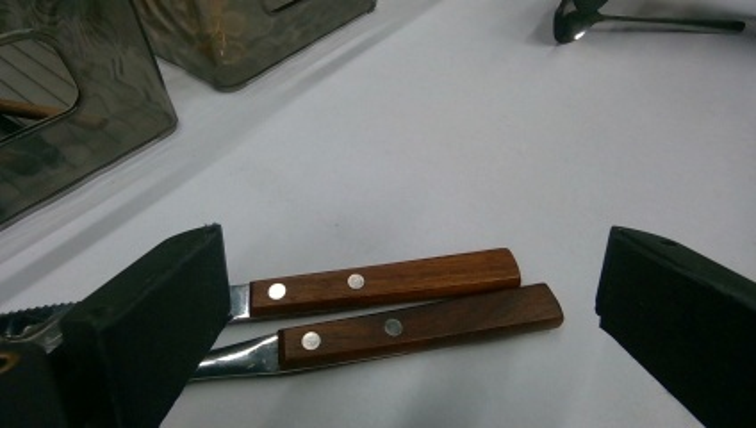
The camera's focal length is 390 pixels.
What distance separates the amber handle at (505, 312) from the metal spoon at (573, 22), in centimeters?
Measured in 3D, the distance from the amber handle at (505, 312) to the metal spoon at (573, 22) is 24 cm.

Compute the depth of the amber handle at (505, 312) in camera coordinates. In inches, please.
Measured from the camera, the amber handle at (505, 312) is 5 in away.

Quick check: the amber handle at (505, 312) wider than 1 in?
No

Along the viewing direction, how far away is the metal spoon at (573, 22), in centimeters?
Looking through the camera, the metal spoon at (573, 22) is about 27 cm away.

